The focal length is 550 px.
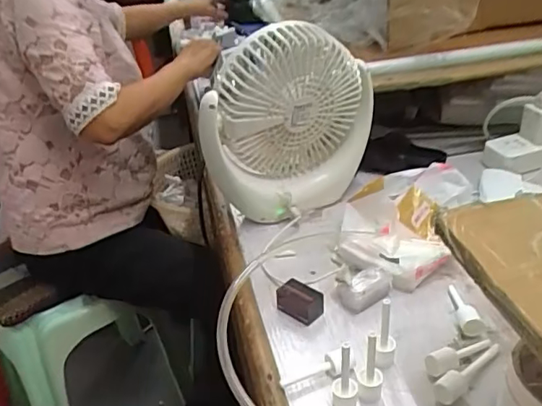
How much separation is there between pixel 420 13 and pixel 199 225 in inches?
20.82

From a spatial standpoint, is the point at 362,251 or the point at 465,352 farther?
the point at 362,251

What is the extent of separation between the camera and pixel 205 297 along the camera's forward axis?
917 millimetres

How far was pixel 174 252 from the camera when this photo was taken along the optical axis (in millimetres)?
929

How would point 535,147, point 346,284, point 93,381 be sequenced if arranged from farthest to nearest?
1. point 93,381
2. point 535,147
3. point 346,284

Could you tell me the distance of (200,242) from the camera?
3.440ft

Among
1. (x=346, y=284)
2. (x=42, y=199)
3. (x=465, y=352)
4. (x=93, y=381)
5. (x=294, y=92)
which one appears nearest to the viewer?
(x=465, y=352)

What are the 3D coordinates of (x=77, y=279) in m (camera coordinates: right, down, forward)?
(-0.335, 0.132, 0.945)

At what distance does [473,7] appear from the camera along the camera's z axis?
71.2cm

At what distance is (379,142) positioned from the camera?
789 millimetres

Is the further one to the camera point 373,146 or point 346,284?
point 373,146

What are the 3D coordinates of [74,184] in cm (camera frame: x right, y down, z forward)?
(-31.9, -3.0, 88.4)

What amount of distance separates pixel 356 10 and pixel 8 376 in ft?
3.41

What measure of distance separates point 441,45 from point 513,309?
0.57 m

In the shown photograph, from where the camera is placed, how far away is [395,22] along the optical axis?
0.74 metres

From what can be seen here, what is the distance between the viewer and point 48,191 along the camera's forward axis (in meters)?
0.87

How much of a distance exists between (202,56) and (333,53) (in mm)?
351

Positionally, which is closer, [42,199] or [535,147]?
[535,147]

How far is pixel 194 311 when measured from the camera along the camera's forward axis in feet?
3.05

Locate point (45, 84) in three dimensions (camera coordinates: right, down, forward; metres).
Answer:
(-0.311, -0.164, 0.751)

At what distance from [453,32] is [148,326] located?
1078 millimetres

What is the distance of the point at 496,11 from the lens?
0.76m

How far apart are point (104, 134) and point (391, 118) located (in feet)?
1.47
